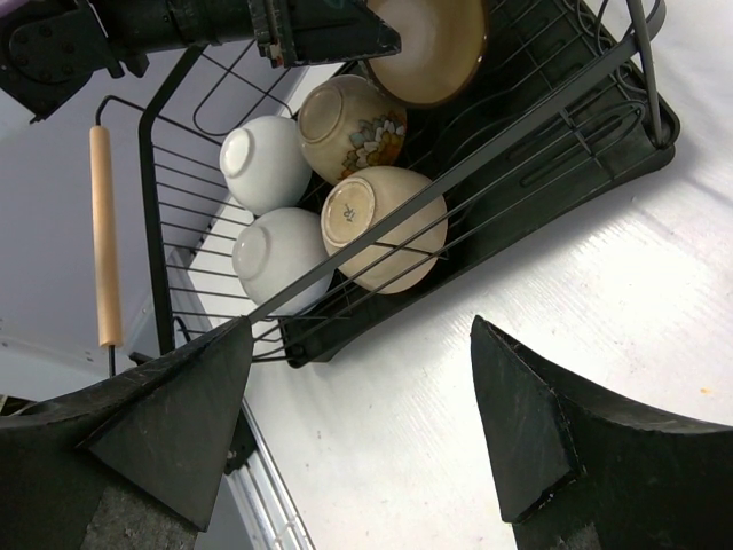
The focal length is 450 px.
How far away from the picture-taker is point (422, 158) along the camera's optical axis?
0.456 metres

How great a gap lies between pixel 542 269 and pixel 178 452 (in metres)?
0.349

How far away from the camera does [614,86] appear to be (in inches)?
13.53

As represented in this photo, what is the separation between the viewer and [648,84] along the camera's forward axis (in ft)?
0.753

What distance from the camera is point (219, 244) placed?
71.4cm

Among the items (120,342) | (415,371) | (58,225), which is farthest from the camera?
(58,225)

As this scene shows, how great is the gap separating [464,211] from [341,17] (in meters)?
0.191

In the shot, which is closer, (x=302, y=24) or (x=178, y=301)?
(x=302, y=24)

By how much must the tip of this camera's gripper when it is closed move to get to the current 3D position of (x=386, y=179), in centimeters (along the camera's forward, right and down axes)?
(22.1, 1.4, -9.5)

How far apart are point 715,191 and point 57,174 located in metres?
0.745

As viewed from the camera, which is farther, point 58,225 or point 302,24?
point 58,225

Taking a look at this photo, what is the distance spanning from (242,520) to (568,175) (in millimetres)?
558

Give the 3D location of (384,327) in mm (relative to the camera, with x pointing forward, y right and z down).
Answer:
(484, 9, 59)

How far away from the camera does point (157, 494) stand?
0.283 ft

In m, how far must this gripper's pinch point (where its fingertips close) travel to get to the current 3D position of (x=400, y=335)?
0.326

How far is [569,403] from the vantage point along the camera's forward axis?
0.078 meters

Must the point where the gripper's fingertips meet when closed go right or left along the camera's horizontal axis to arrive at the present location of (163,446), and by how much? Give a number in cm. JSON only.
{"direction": "left", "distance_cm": 3.7}

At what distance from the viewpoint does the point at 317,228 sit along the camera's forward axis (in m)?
0.458

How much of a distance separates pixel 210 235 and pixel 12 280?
29.6cm

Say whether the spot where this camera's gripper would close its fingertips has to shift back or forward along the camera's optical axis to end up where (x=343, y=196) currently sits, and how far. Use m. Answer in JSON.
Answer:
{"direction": "forward", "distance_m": 0.233}

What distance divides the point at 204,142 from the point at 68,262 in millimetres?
301

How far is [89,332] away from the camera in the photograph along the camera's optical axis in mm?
813

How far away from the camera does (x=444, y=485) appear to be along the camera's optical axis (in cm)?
41.3

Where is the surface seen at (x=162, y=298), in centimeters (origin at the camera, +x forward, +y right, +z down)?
(42.0, -20.0, 2.5)

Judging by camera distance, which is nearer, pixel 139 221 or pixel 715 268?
pixel 715 268

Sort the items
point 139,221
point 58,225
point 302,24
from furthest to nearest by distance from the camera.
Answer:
point 139,221
point 58,225
point 302,24

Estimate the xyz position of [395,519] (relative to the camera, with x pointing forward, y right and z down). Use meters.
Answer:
(0.440, 0.019, 0.243)
